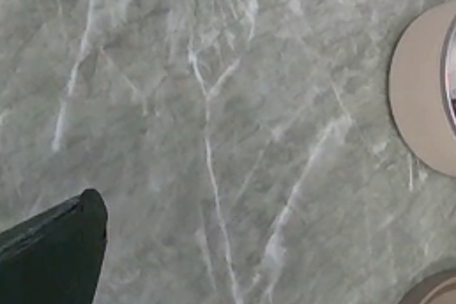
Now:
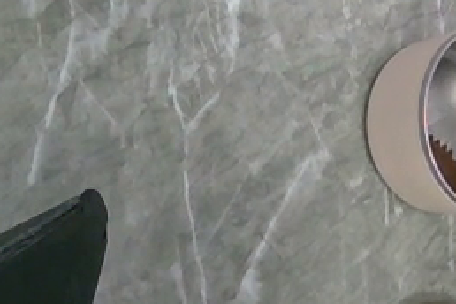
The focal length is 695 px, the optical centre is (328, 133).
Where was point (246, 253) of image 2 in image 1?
[270, 218]
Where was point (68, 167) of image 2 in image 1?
[91, 134]
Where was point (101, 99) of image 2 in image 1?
[122, 67]
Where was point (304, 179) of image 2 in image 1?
[327, 145]
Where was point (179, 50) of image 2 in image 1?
[198, 17]
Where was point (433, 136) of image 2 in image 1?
out of view
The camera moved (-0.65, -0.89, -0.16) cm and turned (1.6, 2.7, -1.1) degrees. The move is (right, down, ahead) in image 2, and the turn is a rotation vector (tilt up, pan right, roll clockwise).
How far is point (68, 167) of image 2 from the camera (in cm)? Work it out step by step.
Same point in image 1: (91, 134)
Lens distortion: small
With the camera's turn undone = (91, 134) rotated by (-1.6, -2.7, 1.1) degrees = (54, 149)
Disparity in y = 149 - 167 = -18 px
Pixels from centre = 149 - 133 = 16 px
Depth = (focal length * move down - pixels from centre * move ahead) / disparity = (695 * (-0.89) - 16 * (-0.16)) / (-18) = (-618.55 - (-2.56)) / (-18) = -615.99 / (-18) = 34.2 cm
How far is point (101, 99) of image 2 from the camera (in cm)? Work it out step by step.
Same point in image 1: (122, 67)
Lens distortion: small
With the camera's turn undone = (122, 67) rotated by (-1.6, -2.7, 1.1) degrees = (88, 81)
Disparity in y = 81 - 99 = -18 px
Pixels from centre = 81 - 133 = -52 px
Depth = (focal length * move down - pixels from centre * move ahead) / disparity = (695 * (-0.89) - (-52) * (-0.16)) / (-18) = (-618.55 - 8.32) / (-18) = -626.87 / (-18) = 34.8 cm
